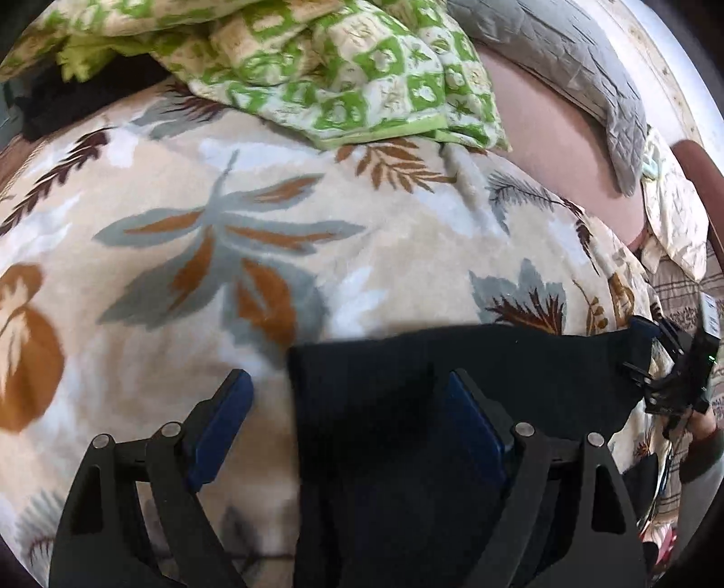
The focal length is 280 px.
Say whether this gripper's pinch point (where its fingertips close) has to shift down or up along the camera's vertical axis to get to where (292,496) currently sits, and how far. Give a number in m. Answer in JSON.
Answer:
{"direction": "down", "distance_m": 0.054}

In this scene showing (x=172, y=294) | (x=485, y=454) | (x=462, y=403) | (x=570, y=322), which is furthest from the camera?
(x=570, y=322)

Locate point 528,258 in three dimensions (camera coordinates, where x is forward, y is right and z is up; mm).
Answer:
(234, 179, 38)

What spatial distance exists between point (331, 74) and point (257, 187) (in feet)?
0.424

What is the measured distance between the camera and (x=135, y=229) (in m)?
0.133

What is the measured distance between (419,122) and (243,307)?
21.7 centimetres

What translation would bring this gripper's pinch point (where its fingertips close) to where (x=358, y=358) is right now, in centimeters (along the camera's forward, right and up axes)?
(0.1, 0.5, 0.5)

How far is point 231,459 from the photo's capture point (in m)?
0.099

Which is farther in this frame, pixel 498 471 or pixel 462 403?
pixel 462 403

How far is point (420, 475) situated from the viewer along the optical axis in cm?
10.9

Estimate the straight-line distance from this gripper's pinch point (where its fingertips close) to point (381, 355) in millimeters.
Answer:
18

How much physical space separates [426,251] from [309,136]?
130 mm

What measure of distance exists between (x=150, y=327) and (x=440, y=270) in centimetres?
18.1

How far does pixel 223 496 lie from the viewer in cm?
9.0

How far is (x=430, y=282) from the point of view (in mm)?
178

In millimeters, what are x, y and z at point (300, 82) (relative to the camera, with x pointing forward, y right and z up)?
(199, -44, 195)

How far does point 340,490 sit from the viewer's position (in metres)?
0.102

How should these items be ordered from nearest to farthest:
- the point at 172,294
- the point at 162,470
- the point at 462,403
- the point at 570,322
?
the point at 162,470 → the point at 462,403 → the point at 172,294 → the point at 570,322

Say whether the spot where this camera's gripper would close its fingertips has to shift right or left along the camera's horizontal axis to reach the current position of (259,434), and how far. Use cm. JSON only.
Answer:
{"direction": "left", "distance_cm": 3.9}

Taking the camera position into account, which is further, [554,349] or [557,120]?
[557,120]

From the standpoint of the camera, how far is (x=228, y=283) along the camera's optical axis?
137mm

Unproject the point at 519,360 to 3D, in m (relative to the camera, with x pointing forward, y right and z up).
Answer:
(0.150, 0.109, -0.041)

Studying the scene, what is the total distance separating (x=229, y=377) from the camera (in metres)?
0.101

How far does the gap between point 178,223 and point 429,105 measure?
0.749 feet

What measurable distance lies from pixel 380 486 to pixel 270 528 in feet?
0.181

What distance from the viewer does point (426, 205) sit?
0.211 m
